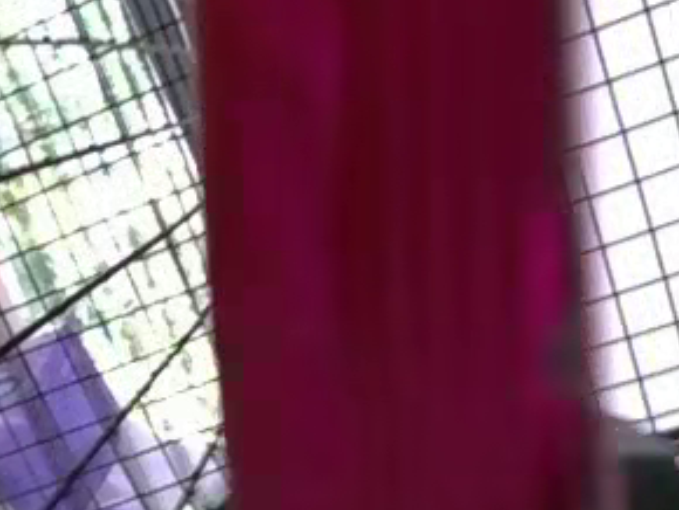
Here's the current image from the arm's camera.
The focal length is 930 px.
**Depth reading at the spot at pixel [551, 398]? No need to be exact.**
0.06 metres

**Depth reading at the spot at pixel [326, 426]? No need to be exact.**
0.07 metres

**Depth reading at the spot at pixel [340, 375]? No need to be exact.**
0.07 metres

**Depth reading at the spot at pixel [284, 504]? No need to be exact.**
0.06 metres

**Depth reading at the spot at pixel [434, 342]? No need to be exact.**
0.06 metres

